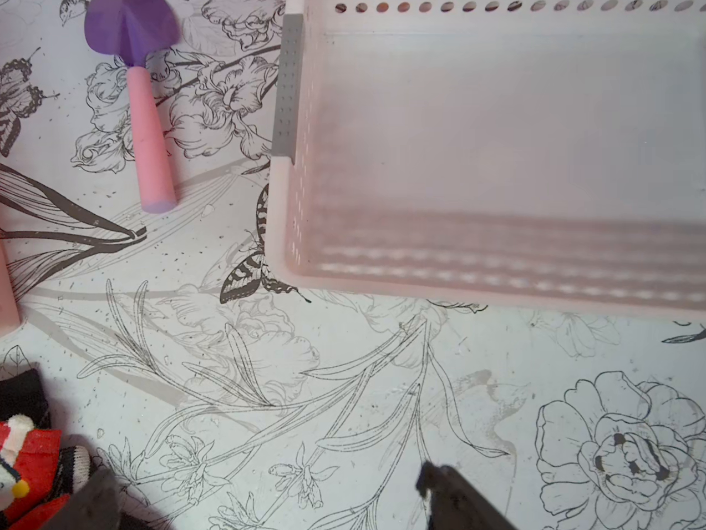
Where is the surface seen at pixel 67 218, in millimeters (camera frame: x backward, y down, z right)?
(-259, -36, -227)

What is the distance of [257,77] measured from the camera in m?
0.29

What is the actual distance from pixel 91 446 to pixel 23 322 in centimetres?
10.6

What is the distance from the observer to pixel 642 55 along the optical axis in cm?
31.7

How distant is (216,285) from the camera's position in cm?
26.2

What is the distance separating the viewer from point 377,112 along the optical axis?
0.960ft

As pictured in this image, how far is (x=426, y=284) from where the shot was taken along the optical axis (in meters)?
0.28

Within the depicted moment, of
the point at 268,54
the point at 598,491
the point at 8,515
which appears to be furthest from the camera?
the point at 268,54

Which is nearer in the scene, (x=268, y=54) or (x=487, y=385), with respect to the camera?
(x=487, y=385)

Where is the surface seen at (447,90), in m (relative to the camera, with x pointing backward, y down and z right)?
(-0.300, -0.119, 0.065)

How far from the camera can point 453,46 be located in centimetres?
30.7

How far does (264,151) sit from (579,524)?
31.1 centimetres

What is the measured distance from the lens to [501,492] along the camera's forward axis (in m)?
0.26

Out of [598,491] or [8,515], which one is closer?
[8,515]

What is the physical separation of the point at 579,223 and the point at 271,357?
225 millimetres

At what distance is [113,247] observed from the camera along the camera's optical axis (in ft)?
0.85

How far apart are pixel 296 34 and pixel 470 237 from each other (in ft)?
0.55

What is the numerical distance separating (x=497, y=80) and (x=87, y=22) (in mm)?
316

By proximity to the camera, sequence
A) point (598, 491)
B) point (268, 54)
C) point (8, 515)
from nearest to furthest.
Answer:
point (8, 515) → point (598, 491) → point (268, 54)

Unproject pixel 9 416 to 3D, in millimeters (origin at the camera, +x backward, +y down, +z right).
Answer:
(-211, 98, -236)

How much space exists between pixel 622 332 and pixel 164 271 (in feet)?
1.03

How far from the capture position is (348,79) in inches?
11.66
